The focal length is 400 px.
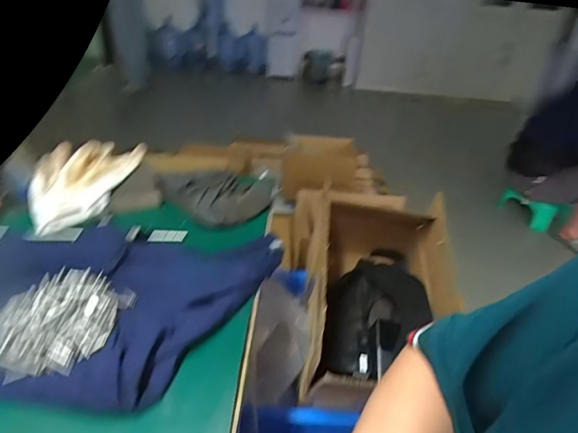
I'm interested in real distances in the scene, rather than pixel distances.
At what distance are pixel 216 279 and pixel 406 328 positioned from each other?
0.451 meters

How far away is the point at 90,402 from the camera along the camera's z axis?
307mm

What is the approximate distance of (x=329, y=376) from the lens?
453 mm

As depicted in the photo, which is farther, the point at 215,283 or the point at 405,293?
the point at 405,293

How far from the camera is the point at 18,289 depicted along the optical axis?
39.8cm

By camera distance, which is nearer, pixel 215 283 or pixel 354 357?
pixel 215 283

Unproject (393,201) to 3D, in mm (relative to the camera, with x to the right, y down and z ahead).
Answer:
(279, -39, 1055)

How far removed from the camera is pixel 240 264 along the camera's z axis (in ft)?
1.464

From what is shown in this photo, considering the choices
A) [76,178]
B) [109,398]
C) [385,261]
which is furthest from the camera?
[385,261]

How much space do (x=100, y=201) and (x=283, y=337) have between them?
329 millimetres

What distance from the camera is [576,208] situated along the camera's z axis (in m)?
1.686

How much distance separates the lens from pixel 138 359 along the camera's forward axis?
0.330m

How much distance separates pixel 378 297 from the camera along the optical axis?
0.739 meters

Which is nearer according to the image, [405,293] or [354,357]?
[354,357]

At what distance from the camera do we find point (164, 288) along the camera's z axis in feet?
1.293

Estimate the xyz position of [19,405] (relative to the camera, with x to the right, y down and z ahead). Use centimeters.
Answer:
(-20.6, 14.5, 30.4)

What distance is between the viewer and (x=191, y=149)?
158.6 cm

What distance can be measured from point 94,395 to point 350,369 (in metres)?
0.416

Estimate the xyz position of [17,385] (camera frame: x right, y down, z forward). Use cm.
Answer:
(-21.5, 13.4, 31.4)

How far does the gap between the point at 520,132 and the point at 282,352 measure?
7.307 feet

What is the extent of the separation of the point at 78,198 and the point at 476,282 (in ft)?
2.851

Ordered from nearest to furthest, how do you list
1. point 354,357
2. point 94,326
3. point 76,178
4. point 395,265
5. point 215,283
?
point 94,326 < point 215,283 < point 76,178 < point 354,357 < point 395,265

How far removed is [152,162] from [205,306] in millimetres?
907
